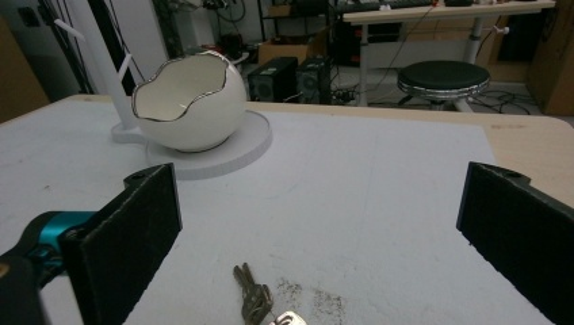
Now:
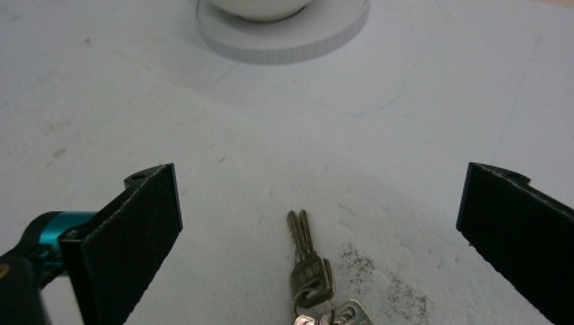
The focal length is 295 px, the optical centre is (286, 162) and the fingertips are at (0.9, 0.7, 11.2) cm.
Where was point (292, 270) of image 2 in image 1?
[242, 305]
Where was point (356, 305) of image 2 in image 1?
[293, 313]
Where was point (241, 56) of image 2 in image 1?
[184, 176]
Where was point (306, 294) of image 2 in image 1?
[254, 314]
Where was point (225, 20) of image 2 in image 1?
[169, 155]
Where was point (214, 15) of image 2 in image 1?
[160, 153]
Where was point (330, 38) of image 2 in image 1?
[248, 154]
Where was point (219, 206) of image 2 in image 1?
[178, 278]
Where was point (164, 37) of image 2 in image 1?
[118, 174]
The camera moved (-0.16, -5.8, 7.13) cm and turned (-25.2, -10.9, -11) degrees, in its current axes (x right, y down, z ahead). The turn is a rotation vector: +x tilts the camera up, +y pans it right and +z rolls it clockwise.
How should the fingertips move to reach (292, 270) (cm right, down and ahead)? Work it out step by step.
Same point in image 1: (242, 305)
Lens distortion: small
With the camera's turn undone = (242, 305) rotated by (25.2, 10.9, 11) degrees = (289, 160)
Shift in y = 160 − 270 = -110 px
Pixels from centre = 160 − 162 = -2 px
Depth = (focal length × move down − pixels from centre × move ahead) ÷ shift = (295 × (-5.8) − (-2) × 7.13) ÷ (-110) = (-1711 − (-14.26)) ÷ (-110) = -1696.74 ÷ (-110) = 15.4 cm
Right of the camera = (x − centre x) × depth ÷ focal length = (292 − 286) × 15.4 ÷ 295 = 0.3 cm
Down from the camera = (y − centre y) × depth ÷ focal length = (270 − 162) × 15.4 ÷ 295 = 5.6 cm
From the fingertips = (right, down, depth) − fingertips = (0.3, 5.6, 15.4) − (0.9, 0.7, 11.2) = (-0.6, 4.9, 4.2) cm
Between the fingers? no
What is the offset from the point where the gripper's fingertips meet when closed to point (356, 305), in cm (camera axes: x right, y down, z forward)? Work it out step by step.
Same point in image 1: (293, 313)
Lens distortion: small
With the camera's turn undone = (293, 313) rotated by (25.2, 10.9, 11) degrees = (332, 177)
Shift in y = 177 − 305 = -128 px
Pixels from centre = 177 − 162 = 15 px
Depth = (focal length × move down − pixels from centre × move ahead) ÷ shift = (295 × (-5.8) − 15 × 7.13) ÷ (-128) = (-1711 − 106.95) ÷ (-128) = -1817.95 ÷ (-128) = 14.2 cm
Right of the camera = (x − centre x) × depth ÷ focal length = (356 − 286) × 14.2 ÷ 295 = 3.4 cm
Down from the camera = (y − centre y) × depth ÷ focal length = (305 − 162) × 14.2 ÷ 295 = 6.9 cm
From the fingertips = (right, down, depth) − fingertips = (3.4, 6.9, 14.2) − (0.9, 0.7, 11.2) = (2.5, 6.2, 3.0) cm
Between the fingers? no
